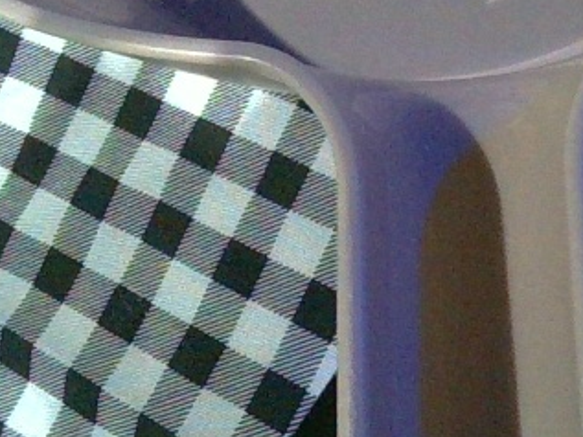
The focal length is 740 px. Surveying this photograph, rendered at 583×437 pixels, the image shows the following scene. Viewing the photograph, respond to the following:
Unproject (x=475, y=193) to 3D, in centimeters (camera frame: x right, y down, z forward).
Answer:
(2.4, -0.3, 9.2)

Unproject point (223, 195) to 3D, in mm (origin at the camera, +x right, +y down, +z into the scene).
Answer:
(-14, -5, 160)

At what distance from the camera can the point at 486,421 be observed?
0.082 m

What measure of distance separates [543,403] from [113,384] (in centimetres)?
11.1

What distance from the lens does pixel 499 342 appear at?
8.4cm

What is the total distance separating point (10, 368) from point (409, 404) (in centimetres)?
12.1

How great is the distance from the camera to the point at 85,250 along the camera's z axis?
0.560ft

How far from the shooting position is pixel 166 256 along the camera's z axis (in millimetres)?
163

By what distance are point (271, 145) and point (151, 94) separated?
32 mm

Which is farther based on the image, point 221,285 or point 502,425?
point 221,285

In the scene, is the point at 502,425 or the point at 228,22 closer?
the point at 502,425

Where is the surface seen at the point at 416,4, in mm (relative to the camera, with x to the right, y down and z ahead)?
(26, -44, 149)

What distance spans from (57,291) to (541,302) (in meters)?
0.123

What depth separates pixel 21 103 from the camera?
0.182 metres

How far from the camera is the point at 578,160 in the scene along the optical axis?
0.071m

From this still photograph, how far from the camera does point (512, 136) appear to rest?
0.090m

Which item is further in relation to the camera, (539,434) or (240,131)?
(240,131)

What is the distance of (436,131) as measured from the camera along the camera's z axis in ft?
0.322

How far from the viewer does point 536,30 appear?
139 mm

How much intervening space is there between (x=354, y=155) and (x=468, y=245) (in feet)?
0.069

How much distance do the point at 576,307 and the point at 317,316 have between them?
0.084m
